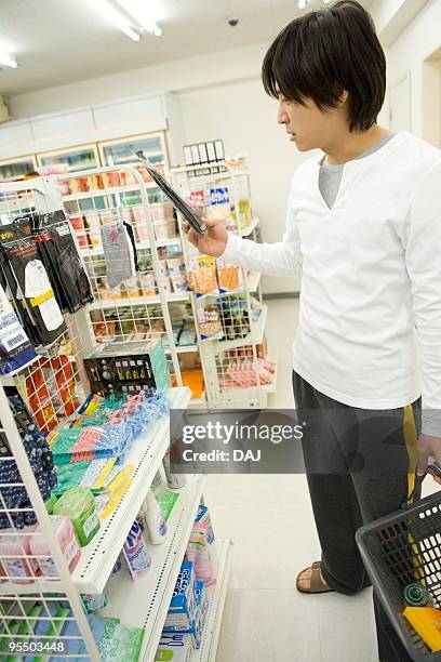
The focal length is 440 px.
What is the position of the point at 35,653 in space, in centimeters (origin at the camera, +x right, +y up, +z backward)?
(-46, -80, -109)

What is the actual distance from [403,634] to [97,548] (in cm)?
71

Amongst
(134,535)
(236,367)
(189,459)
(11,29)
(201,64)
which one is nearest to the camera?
(134,535)

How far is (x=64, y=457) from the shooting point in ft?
4.11

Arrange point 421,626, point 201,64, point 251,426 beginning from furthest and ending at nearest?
point 201,64 > point 251,426 > point 421,626

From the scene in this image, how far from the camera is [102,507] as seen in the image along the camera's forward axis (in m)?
1.08

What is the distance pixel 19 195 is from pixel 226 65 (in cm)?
485

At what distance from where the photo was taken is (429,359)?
1.05 meters

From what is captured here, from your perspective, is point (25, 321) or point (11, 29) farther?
point (11, 29)

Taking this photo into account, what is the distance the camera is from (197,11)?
4.12 metres

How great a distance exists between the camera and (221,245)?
1.57 metres

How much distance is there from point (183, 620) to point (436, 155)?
155cm

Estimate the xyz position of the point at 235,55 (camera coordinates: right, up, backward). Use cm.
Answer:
(18, 337, -534)

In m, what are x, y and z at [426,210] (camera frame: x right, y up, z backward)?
(0.45, 0.26, -0.96)

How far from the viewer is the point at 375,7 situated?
429 cm

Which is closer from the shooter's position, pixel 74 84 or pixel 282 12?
pixel 282 12

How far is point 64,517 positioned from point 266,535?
1493 mm

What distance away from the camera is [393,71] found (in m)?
4.62

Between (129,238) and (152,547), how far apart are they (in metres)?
1.06

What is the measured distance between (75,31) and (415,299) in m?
4.59

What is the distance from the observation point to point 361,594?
5.89 ft

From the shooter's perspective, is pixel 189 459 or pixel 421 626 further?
pixel 189 459

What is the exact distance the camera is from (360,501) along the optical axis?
133 cm
